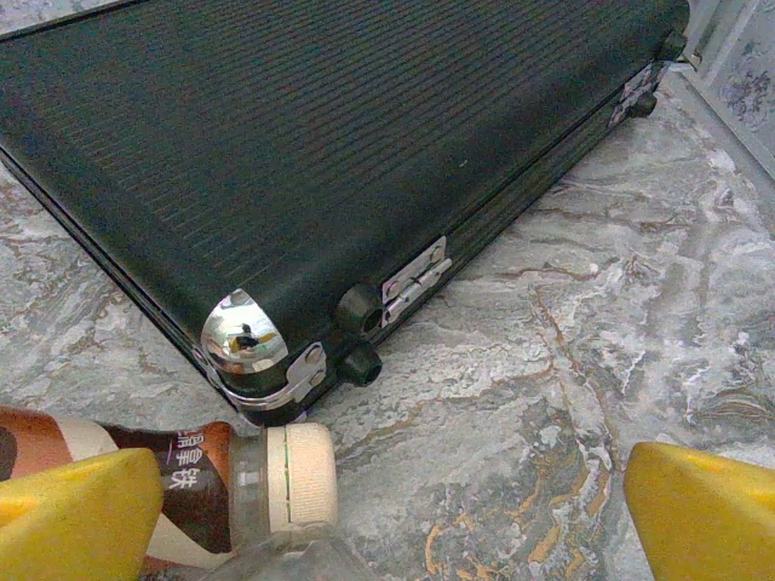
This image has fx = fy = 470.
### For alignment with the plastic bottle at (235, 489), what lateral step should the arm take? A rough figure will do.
4 centimetres to the left

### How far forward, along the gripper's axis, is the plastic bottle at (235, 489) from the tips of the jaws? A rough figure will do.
2 centimetres

